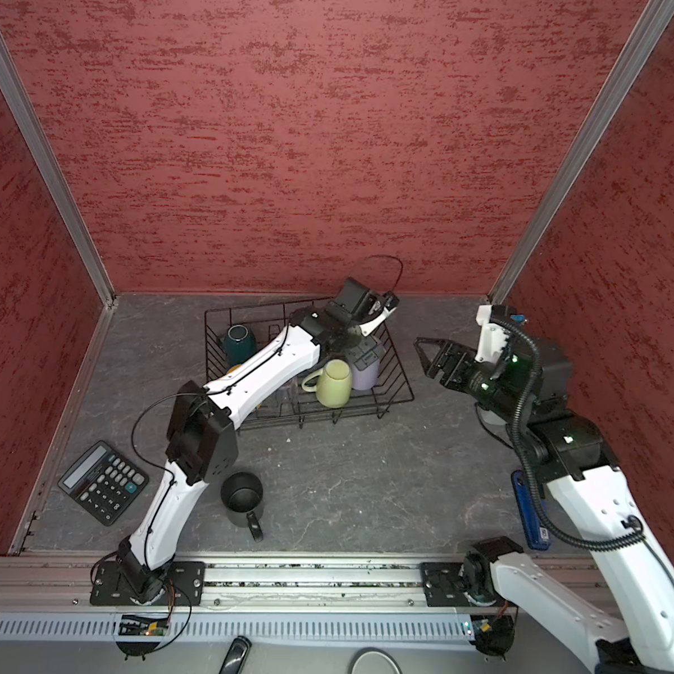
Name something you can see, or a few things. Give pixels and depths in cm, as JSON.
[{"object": "black mug", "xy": [242, 492], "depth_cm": 85.2}, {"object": "black calculator", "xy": [105, 482], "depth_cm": 85.3}]
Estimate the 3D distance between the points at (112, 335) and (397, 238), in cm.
83.7
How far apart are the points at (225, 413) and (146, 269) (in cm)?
80.8
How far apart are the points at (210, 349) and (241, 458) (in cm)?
26.6
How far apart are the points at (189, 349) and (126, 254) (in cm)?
33.8
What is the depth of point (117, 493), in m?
0.84
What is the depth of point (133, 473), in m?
0.87
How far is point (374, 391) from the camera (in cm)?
100.9
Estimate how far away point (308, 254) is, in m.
1.16
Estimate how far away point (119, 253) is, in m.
1.16
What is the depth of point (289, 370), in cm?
60.5
